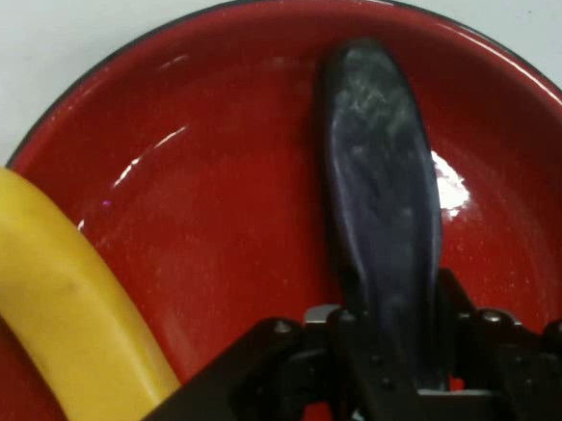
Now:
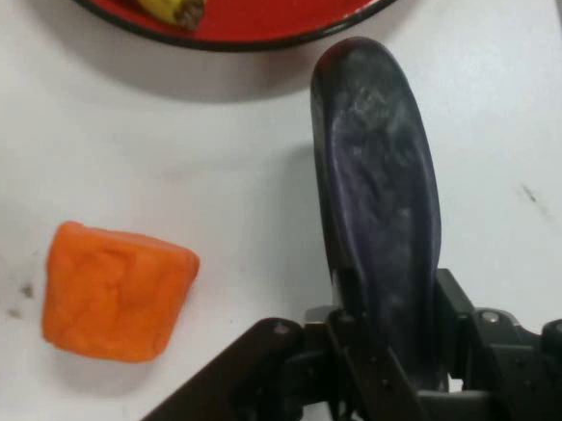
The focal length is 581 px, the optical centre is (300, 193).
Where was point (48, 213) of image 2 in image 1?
out of view
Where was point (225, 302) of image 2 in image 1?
out of view
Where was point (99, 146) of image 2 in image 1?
out of view
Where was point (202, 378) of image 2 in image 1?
on the gripper
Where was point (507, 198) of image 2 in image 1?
out of view
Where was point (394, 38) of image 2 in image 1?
out of view
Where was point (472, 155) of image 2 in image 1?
out of view
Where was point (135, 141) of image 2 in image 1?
out of view
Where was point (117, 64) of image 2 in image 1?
out of view
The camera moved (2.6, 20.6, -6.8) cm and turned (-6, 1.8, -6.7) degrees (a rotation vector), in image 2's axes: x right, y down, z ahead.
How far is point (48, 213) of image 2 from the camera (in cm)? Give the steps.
Match in image 1: out of view, so can't triangulate
Estimated depth ≈ 26.6 cm
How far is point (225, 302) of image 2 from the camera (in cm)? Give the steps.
Match in image 1: out of view, so can't triangulate
Estimated depth ≈ 26.5 cm
